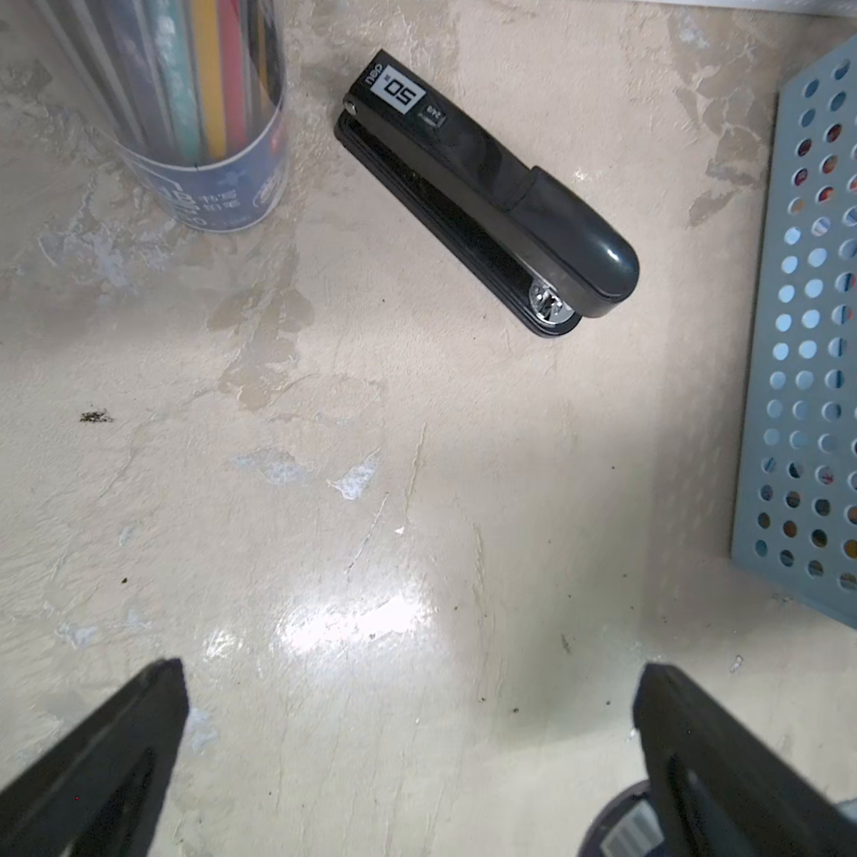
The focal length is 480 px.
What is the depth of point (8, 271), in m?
0.206
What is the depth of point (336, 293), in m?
0.236
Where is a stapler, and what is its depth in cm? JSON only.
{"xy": [521, 230], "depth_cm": 20.1}
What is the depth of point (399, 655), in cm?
25.2
